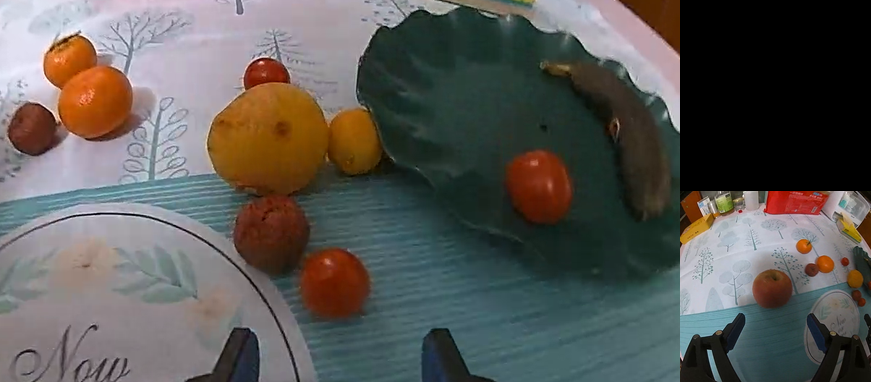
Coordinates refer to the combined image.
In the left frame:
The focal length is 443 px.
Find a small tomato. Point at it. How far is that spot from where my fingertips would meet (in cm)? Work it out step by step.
Where the fingertips would meet: pixel (342, 345), depth ≈ 12.9 cm
Small tomato: pixel (336, 281), depth ≈ 16.2 cm
Ahead = object depth - fingertip depth = 16.2 - 12.9 = 3.3 cm
Right of the fingertips ≈ -0.2 cm
Down from the fingertips ≈ -1.5 cm
Straight-line distance = √(ahead² + right² + down²) = √(3.3² + (-0.2)² + (-1.5)²) = 3.6 cm
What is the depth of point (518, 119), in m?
0.258
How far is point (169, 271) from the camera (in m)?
0.184
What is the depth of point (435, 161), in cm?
21.7
